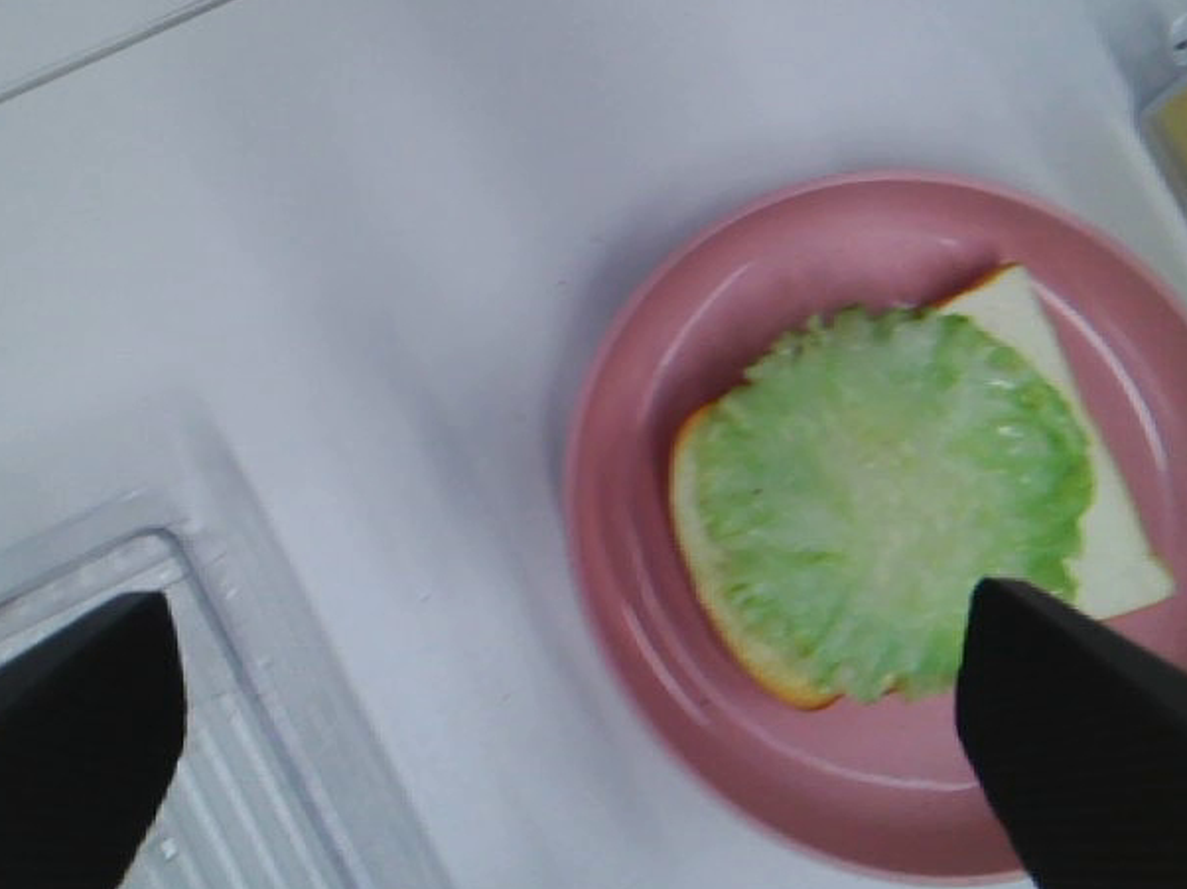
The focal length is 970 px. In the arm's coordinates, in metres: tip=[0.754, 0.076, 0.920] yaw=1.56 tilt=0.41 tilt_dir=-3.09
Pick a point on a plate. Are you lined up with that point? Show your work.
Plate: pixel (870, 785)
Going straight down, the gripper lands at: (572, 531)
Error right in the picture ≈ 0.092 m
Error up in the picture ≈ -0.077 m
Picture right, in the arm's axes = (cos(yaw), sin(yaw)) = (cos(1.56), sin(1.56)) = (0.011, 1.000)
Picture up, in the arm's axes = (-sin(yaw), cos(yaw)) = (-1.000, 0.011)
Move = error right · picture right + error up · picture up = 0.092 · (0.011, 1.000) + (-0.077) · (-1.000, 0.011) = (0.078, 0.091) m
New position = tip + move = (0.754, 0.076) + (0.078, 0.091) = (0.832, 0.167) m
Distance to move = √(0.078² + 0.091²) = 0.120 m
Lined up (within 0.02 m)? 0.120 ≥ 0.02, so no
